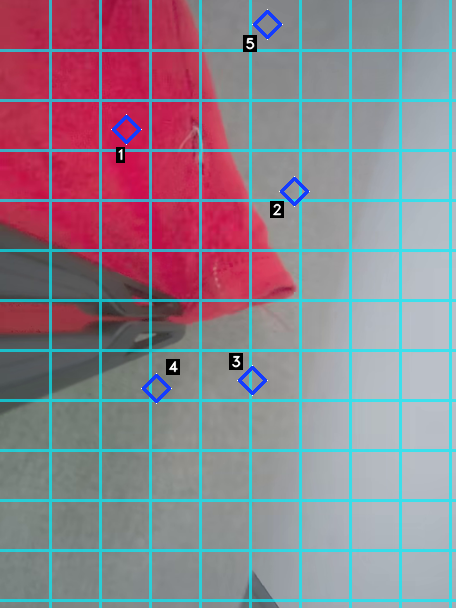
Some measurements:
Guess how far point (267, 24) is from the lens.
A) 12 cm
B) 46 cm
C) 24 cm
C

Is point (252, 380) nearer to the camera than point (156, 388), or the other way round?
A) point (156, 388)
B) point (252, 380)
A

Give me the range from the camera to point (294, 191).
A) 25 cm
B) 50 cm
A

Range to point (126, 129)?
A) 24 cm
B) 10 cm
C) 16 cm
C

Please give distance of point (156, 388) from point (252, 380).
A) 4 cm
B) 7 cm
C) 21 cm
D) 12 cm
B

